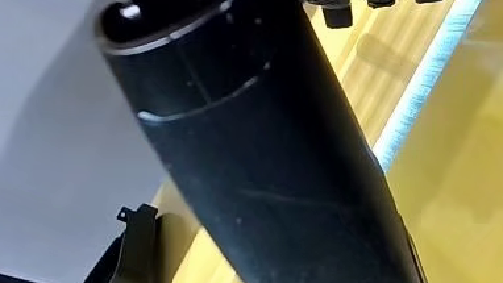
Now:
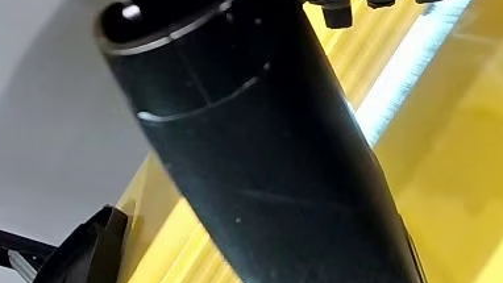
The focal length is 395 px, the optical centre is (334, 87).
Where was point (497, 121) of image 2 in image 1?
out of view
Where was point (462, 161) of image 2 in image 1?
[490, 170]
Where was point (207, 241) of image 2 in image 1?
[230, 276]
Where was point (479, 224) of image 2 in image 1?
out of view
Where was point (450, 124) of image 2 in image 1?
[472, 133]
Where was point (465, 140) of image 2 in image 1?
[490, 148]
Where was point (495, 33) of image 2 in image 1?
out of view
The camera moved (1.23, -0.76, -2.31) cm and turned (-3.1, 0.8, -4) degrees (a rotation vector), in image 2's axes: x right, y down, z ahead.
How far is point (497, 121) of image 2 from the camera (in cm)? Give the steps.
Same point in image 1: out of view, so can't triangulate
Depth by eye ≈ 57.3 cm
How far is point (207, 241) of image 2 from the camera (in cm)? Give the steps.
Same point in image 1: (230, 276)
Lens distortion: small
Without the rotation = (230, 276) rotated by (3.1, -0.8, 4) degrees = (215, 243)
Disparity in x = 215 - 207 = 8 px, too small to triangulate
Depth by eye ≈ 26.5 cm
